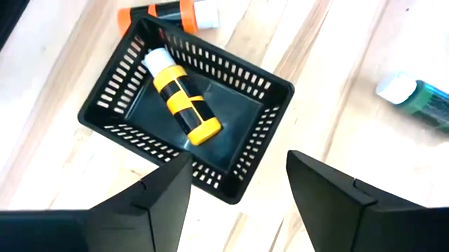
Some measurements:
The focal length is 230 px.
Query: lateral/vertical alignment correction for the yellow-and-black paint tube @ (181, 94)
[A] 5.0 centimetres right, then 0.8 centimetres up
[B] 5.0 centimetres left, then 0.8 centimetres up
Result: B
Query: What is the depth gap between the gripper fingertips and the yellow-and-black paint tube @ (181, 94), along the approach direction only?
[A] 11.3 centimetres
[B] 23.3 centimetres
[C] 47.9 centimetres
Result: A
